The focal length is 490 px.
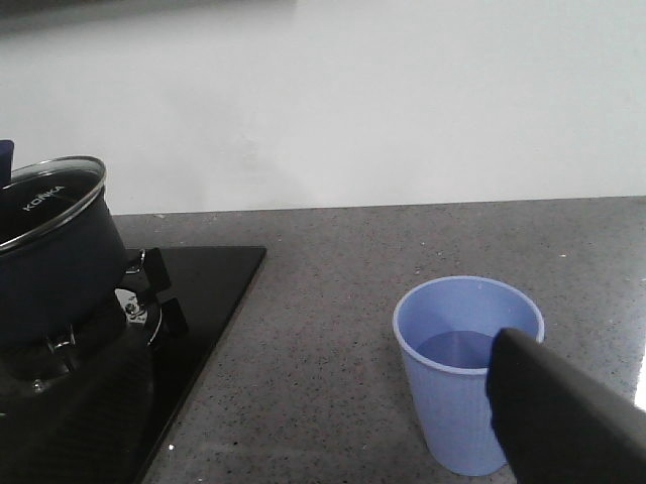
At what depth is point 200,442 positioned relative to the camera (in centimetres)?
37.1

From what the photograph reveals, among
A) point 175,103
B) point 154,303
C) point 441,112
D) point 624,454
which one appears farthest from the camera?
point 175,103

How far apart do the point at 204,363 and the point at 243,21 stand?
1.215 ft

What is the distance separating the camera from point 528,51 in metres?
0.514

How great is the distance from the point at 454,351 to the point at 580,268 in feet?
0.716

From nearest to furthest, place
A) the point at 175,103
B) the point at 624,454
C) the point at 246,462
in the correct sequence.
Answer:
the point at 624,454, the point at 246,462, the point at 175,103

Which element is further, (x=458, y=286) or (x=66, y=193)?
(x=66, y=193)

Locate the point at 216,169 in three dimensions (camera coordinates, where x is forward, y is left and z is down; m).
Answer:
(0.666, 0.149, -0.083)

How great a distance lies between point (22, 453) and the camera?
0.221 feet

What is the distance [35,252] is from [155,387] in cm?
14.5

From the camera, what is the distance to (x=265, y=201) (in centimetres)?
67.8

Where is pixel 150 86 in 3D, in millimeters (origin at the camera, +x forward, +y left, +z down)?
(617, 218, -180)

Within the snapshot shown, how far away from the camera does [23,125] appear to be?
2.251 feet

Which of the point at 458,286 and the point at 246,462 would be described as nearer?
the point at 458,286

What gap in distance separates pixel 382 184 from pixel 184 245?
264 mm

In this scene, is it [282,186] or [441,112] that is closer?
[441,112]

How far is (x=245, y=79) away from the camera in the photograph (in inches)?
23.19

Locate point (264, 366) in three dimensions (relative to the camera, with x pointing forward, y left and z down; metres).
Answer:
(0.429, 0.054, 0.117)

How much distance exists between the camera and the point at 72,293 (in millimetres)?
395

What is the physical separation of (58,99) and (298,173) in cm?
33.0

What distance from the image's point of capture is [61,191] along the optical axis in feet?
1.381

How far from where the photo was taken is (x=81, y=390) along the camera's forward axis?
8.1 centimetres

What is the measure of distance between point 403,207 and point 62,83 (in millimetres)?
465
